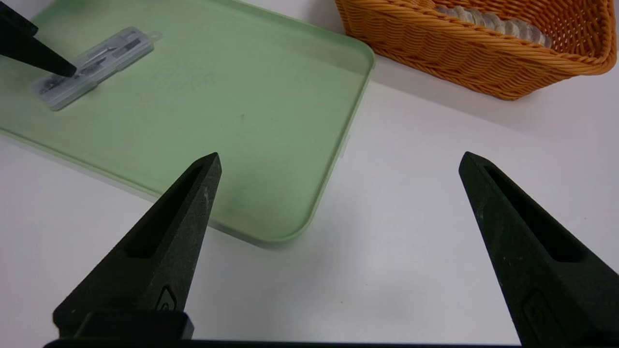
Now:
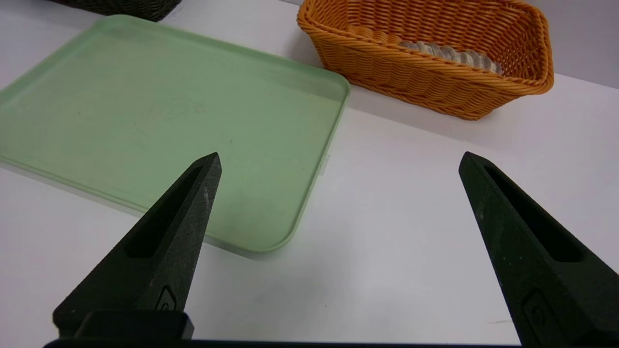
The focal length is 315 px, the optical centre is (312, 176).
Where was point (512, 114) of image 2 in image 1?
[555, 94]
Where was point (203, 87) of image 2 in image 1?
[213, 53]
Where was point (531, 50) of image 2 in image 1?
[589, 20]
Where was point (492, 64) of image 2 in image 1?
[541, 36]
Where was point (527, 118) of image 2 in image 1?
[572, 100]
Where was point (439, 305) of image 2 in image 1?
[463, 306]
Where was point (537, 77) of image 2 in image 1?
[597, 54]
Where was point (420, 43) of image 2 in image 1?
[460, 9]
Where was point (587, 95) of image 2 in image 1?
out of view
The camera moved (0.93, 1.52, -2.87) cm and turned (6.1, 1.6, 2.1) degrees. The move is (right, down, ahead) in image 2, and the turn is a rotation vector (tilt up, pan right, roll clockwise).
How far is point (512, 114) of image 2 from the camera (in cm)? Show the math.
Same point in image 1: (555, 94)
Lens distortion: small
Without the rotation = (555, 94) rotated by (-6.1, -1.6, -2.1) degrees = (534, 122)
Parallax in x = 534 - 512 = 22 px
Pixels from centre = 534 - 312 = 222 px
Depth = (focal length * move right - pixels from centre * move ahead) / parallax = (315 * 0.93 - 222 * (-2.87)) / 22 = (292.95 - (-637.14)) / 22 = 930.09 / 22 = 42.3 cm
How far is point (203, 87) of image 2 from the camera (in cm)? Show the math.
Same point in image 1: (213, 53)
Lens distortion: small
Without the rotation = (213, 53) rotated by (-6.1, -1.6, -2.1) degrees = (203, 93)
Parallax in y = 93 - 87 = 6 px, too small to triangulate
Depth by eye ~ 40.1 cm
